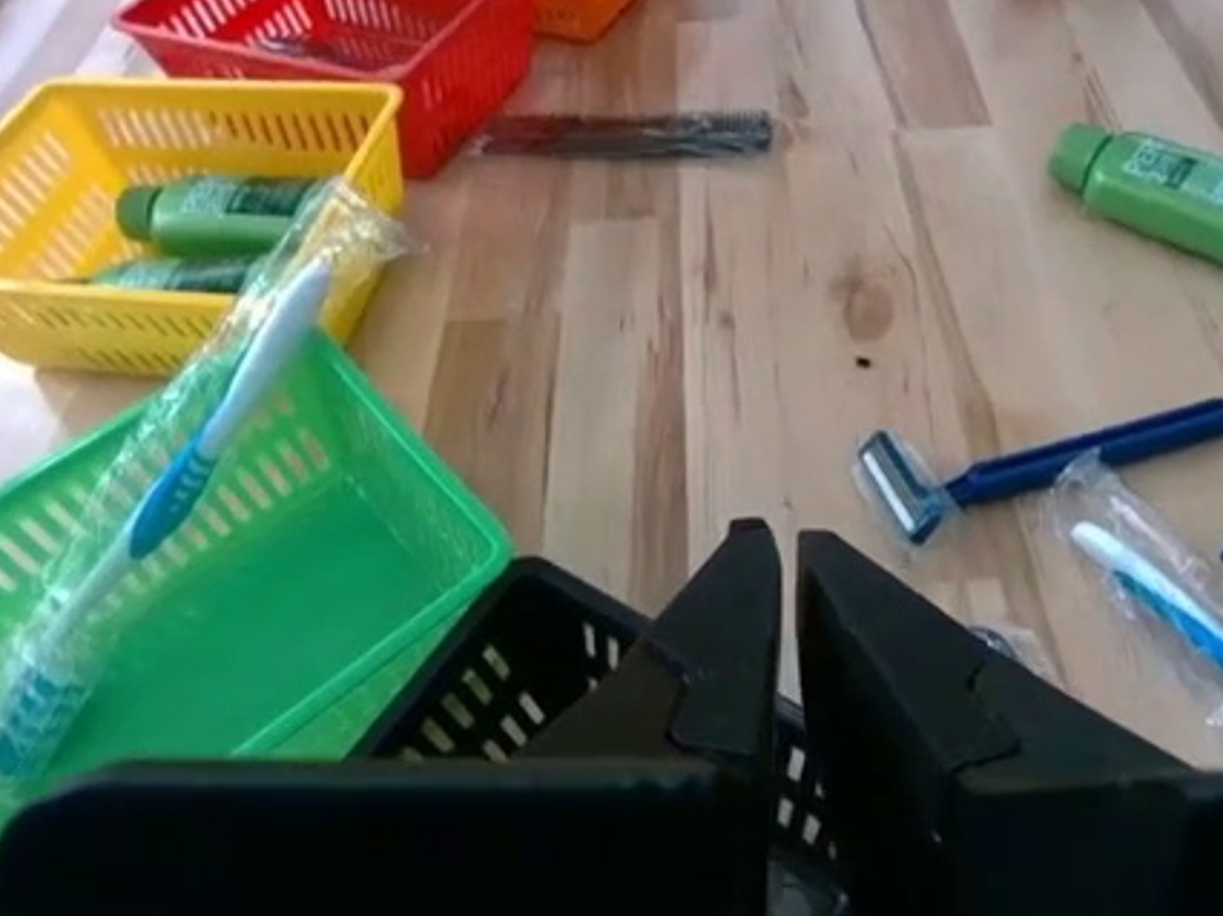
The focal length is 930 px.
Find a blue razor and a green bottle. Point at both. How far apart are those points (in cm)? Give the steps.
Blue razor: at (997, 478), depth ≈ 28.0 cm
Green bottle: at (1164, 188), depth ≈ 32.8 cm
Difference across the image ≈ 12.5 cm
Depth difference = 32.8 - 28.0 = 4.8 cm
Straight-line distance = √(difference across the image² + depth difference²) = √(12.5² + 4.8²) = 13.4 cm
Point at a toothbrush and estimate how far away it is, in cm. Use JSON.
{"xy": [47, 693], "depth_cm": 24.4}
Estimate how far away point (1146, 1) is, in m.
0.447
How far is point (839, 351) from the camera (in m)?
0.326
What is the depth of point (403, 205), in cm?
39.7
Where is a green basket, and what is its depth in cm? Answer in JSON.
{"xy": [334, 555], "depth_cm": 28.7}
